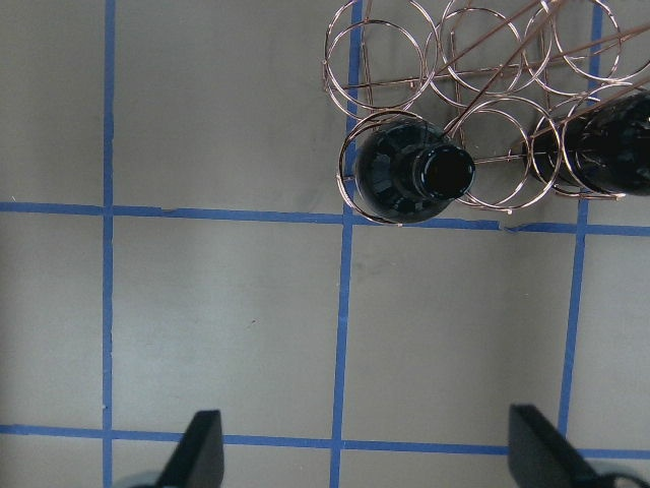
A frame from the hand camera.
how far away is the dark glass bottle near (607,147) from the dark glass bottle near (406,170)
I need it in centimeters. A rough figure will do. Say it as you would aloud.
sixteen centimetres

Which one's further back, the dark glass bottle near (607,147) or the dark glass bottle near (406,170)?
the dark glass bottle near (607,147)

